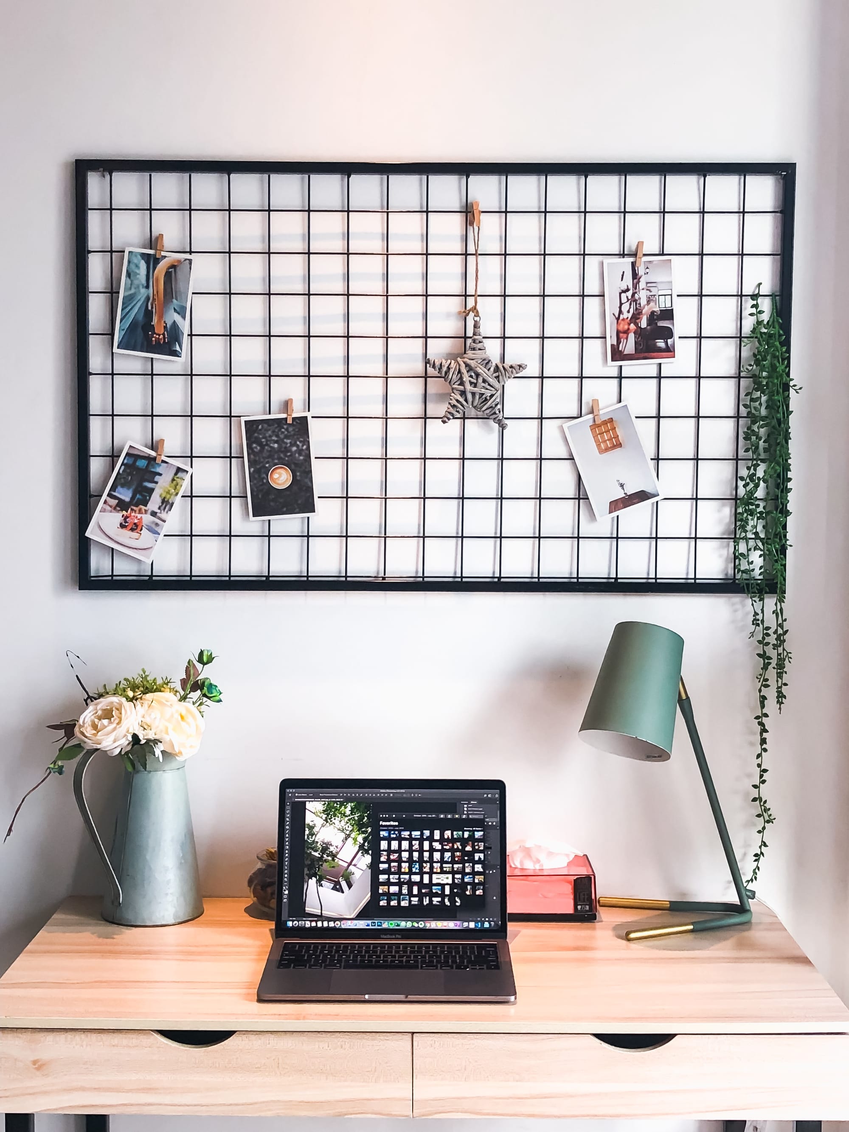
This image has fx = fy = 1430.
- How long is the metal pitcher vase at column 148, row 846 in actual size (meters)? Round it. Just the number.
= 0.21
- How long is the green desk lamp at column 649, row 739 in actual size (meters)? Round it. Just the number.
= 0.42
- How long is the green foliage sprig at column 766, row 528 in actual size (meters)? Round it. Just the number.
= 0.84
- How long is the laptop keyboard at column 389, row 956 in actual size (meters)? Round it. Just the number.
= 0.28
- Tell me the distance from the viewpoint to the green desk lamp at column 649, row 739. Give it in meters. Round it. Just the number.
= 1.86
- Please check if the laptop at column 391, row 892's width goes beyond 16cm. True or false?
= True
